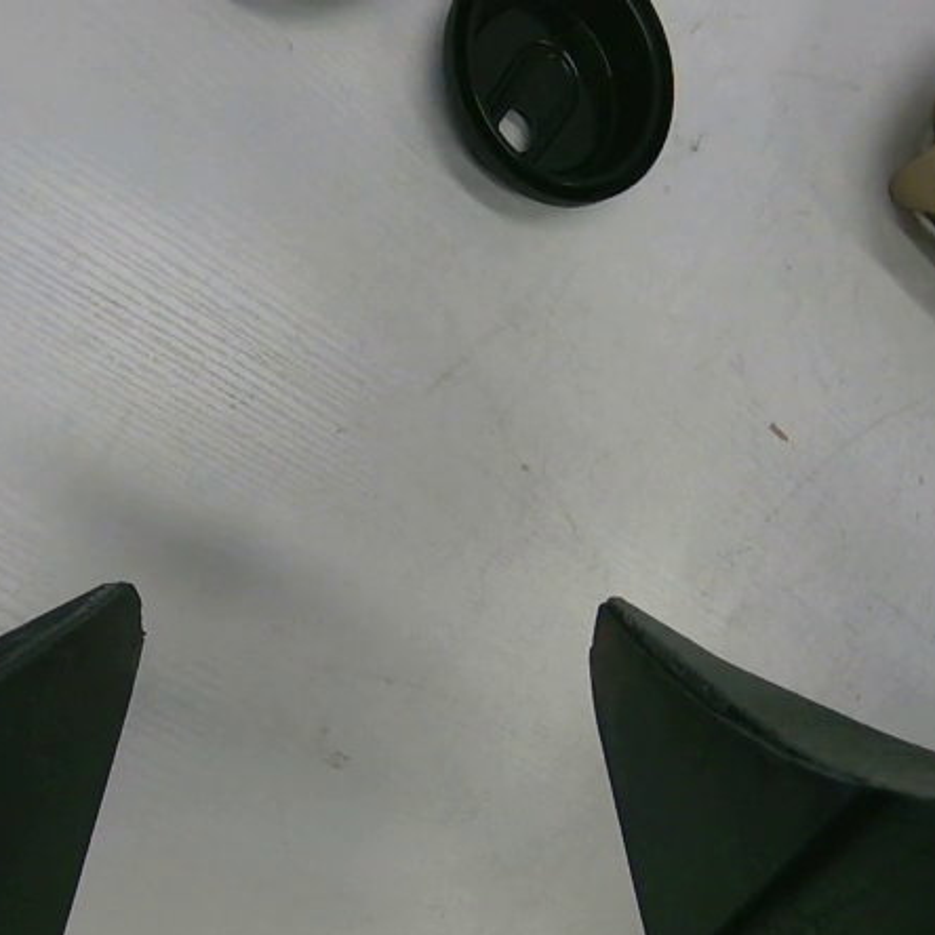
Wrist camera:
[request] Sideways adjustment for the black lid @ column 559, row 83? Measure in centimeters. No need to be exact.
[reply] right by 6 cm
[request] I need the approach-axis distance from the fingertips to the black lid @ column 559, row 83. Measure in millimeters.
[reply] 233 mm
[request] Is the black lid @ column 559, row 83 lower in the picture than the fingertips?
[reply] no
